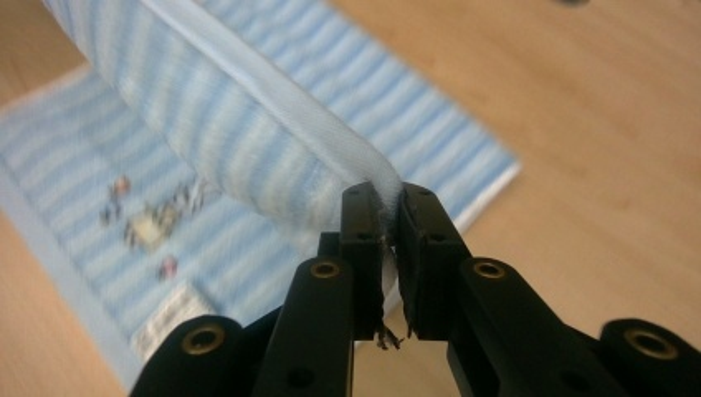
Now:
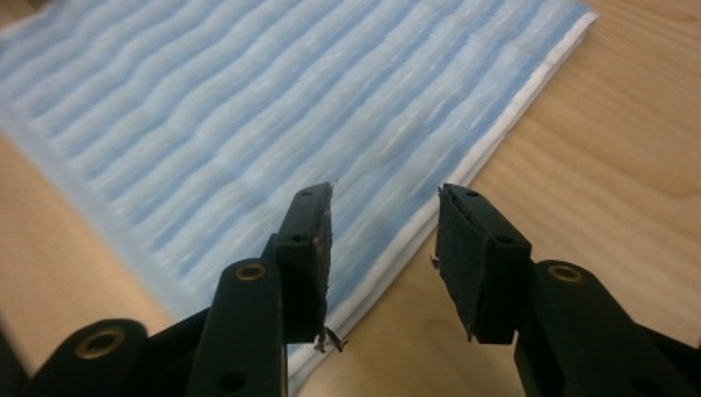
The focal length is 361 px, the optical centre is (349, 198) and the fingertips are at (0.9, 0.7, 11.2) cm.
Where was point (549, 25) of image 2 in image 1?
[481, 172]
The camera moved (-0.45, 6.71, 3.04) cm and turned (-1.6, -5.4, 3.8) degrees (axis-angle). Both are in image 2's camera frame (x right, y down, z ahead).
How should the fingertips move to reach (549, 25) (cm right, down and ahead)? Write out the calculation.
In image 1: (481, 172)
Lens distortion: small
Without the rotation = (481, 172) rotated by (1.6, 5.4, -3.8) degrees = (519, 150)
Disparity in y = 150 - 25 = 125 px
Pixels from centre = 150 - 198 = -48 px
Depth = (focal length * move down - pixels from centre * move ahead) / disparity = (361 * 6.71 - (-48) * 3.04) / 125 = (2422.31 - (-145.92)) / 125 = 2568.23 / 125 = 20.5 cm
Right of the camera ≈ 11.4 cm
Down from the camera ≈ -10.0 cm
From the fingertips = (right, down, depth) - fingertips = (11.4, -10.0, 20.5) - (0.9, 0.7, 11.2) = (10.5, -10.7, 9.3) cm
Is that point where the fingertips would close? no
